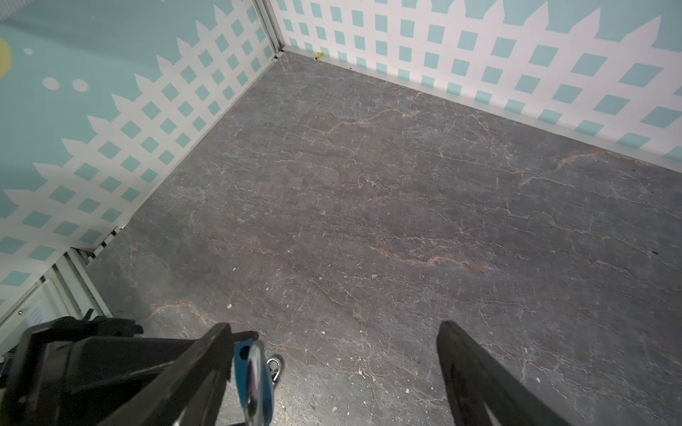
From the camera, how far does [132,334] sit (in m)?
0.157

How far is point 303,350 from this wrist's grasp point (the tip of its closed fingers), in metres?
0.314

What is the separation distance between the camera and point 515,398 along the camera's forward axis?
59 mm

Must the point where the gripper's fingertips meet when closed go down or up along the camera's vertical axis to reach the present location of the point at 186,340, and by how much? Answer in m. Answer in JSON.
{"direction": "down", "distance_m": 0.019}

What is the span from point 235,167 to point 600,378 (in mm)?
662

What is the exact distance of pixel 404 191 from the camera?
43.5 cm

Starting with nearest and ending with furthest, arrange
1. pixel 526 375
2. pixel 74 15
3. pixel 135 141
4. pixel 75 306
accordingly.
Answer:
1. pixel 526 375
2. pixel 74 15
3. pixel 75 306
4. pixel 135 141

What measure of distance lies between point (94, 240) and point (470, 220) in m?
0.827

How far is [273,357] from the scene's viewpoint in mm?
366

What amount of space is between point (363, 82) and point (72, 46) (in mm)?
559

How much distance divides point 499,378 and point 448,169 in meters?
0.418

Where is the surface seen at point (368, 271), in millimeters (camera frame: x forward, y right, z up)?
(391, 54, -103)

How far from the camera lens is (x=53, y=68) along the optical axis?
41.8 cm

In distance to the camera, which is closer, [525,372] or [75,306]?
[525,372]

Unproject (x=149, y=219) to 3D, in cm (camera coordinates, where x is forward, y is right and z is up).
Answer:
(53.3, -41.4, -3.2)

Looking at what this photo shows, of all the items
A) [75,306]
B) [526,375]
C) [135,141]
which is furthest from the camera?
[135,141]

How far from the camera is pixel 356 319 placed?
0.365 m

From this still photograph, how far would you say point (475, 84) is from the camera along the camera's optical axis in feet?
1.594

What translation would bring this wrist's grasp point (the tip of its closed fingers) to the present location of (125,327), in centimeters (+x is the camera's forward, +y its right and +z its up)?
(6.3, -13.7, -2.6)

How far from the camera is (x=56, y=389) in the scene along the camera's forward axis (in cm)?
10.5

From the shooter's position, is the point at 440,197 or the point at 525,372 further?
the point at 440,197

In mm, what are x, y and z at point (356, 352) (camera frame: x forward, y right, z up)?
(347, 31, -202)

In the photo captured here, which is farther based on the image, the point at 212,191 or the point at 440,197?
the point at 212,191

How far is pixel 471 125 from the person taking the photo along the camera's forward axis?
0.462m

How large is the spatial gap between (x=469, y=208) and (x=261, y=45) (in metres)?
0.709

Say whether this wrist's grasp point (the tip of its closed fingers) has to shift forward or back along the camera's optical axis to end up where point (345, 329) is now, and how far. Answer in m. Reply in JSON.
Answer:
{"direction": "forward", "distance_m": 0.268}

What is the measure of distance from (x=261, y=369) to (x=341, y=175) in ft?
1.256
